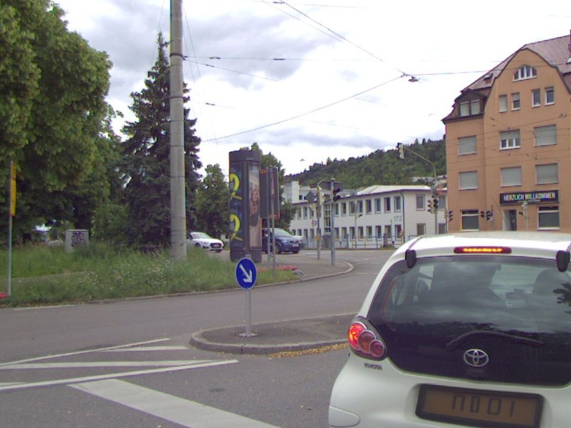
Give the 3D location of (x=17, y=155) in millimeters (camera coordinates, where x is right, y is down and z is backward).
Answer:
(-8355, -1761, -18616)

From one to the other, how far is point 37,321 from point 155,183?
22.0 metres

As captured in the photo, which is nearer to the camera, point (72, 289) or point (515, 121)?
point (72, 289)

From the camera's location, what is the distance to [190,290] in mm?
16277

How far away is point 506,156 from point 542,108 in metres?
4.87

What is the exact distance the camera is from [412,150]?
117 ft

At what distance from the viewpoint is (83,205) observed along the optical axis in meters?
37.0

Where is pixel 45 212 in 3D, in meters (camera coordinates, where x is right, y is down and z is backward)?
(-14.18, -0.10, -35.28)

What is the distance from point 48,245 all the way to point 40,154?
53.6 feet

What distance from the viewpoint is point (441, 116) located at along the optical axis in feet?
191

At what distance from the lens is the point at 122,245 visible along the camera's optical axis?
99.3 ft

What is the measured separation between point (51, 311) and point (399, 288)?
9.46 m

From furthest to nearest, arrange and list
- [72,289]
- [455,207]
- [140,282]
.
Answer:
[455,207] > [140,282] > [72,289]

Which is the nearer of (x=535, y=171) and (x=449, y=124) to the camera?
(x=535, y=171)

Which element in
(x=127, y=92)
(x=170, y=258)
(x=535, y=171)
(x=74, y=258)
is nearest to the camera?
(x=170, y=258)

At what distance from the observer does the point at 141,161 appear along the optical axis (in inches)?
1209

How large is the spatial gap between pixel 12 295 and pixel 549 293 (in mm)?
14394

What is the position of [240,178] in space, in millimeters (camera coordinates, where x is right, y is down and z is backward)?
(-1987, -1500, -26490)

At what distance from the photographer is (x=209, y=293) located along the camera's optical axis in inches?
586

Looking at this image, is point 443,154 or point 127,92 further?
point 443,154

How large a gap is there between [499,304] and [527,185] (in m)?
52.7

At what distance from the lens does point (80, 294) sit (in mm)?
15375

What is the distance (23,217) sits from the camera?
3434cm
